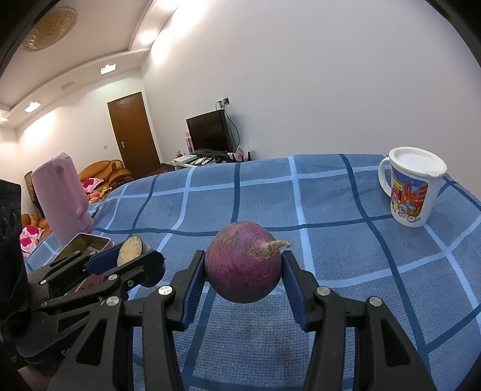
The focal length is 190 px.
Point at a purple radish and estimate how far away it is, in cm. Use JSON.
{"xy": [243, 262], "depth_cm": 9.1}
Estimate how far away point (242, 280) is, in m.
0.090
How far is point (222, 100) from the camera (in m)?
1.619
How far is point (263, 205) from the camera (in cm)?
30.5
